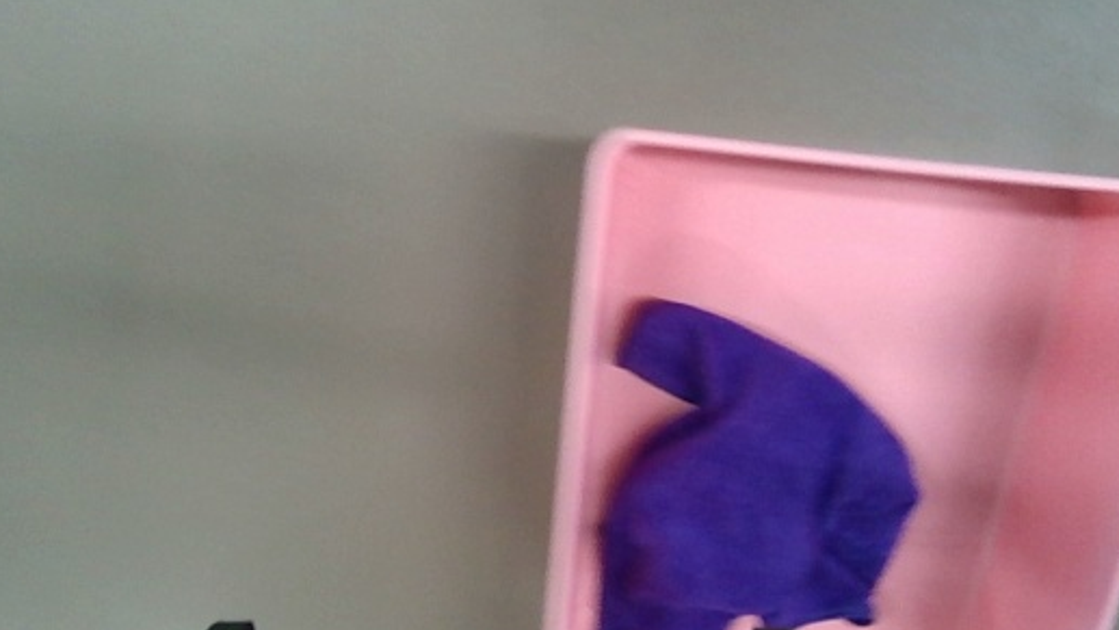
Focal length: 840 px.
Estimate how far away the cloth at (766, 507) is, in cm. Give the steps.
Actual size ≈ 15.1 cm
Opposite edges: (616, 492), (904, 522)
Apparent size = √((904 - 616)² + (522 - 492)²) = 290 px
Distance = focal length × actual size / apparent size = 840 × 15.1 / 290 = 43.7 cm
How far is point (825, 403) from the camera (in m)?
0.419
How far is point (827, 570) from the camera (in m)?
0.446
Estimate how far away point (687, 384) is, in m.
0.432
